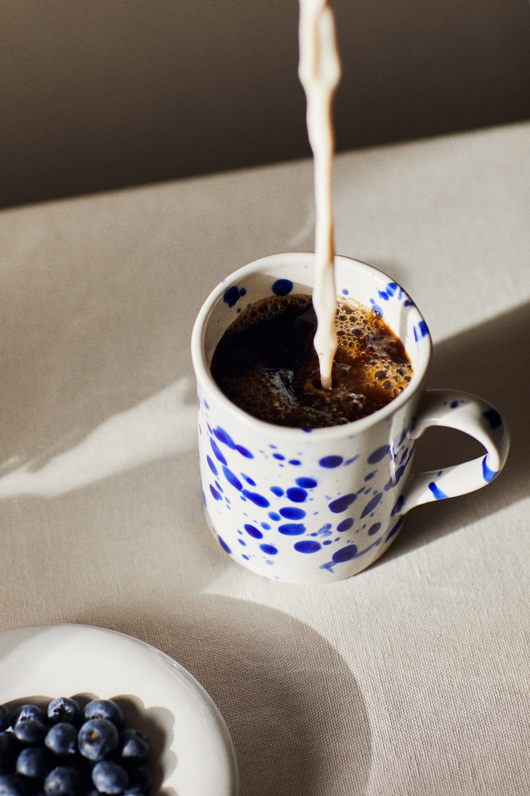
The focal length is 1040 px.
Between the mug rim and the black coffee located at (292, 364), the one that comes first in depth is the mug rim.
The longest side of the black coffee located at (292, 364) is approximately 75 millimetres.
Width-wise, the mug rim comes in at 76 millimetres.
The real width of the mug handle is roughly 35 millimetres.
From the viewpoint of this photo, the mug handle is 371 millimetres away.
